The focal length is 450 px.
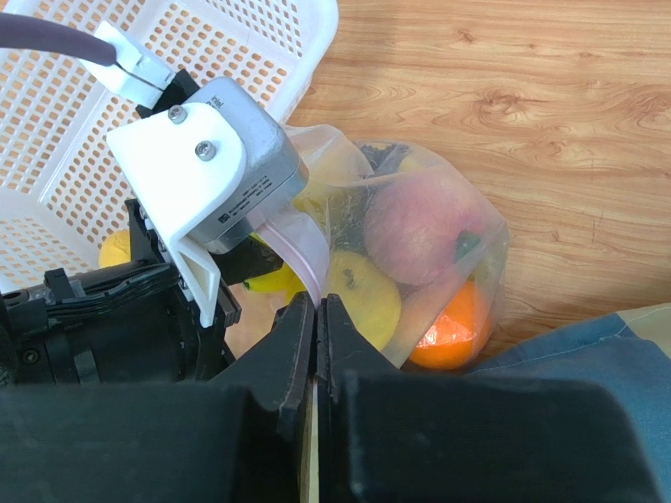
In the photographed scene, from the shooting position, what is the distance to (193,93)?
145mm

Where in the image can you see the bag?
[493, 236]

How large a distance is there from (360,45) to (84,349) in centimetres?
37.2

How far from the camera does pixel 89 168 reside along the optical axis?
0.46 m

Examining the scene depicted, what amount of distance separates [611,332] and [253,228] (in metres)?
0.28

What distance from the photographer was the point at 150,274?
0.569 feet

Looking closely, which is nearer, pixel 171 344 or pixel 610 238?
pixel 171 344

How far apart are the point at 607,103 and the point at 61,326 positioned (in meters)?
0.43

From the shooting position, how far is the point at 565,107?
0.39 metres

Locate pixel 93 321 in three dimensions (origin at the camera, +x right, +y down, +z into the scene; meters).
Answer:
(-0.088, 0.026, 0.159)

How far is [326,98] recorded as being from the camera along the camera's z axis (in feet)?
1.41

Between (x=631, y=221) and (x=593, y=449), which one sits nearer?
(x=593, y=449)

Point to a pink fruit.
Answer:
[414, 225]

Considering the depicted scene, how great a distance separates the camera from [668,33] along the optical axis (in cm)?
38.3

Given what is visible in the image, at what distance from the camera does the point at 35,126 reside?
1.404 feet

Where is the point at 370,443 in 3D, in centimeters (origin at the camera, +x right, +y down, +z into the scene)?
(0.2, 1.4, 3.2)

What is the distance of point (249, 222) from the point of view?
15.5 centimetres

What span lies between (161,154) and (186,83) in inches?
1.08

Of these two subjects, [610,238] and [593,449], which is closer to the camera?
[593,449]

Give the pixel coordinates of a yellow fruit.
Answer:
[367, 299]
